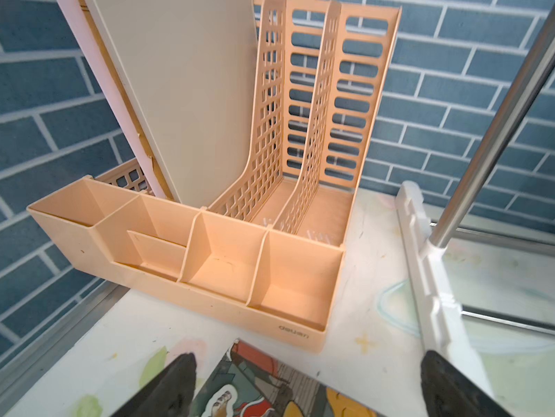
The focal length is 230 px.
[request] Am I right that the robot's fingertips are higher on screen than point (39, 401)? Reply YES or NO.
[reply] YES
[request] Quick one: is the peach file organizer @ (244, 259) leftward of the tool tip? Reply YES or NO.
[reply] YES
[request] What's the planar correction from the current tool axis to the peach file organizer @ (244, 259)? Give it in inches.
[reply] left by 3.0 / down by 3.1
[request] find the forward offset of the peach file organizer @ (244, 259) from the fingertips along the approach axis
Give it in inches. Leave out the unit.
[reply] 6.8
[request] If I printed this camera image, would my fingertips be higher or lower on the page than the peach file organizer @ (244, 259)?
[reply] lower
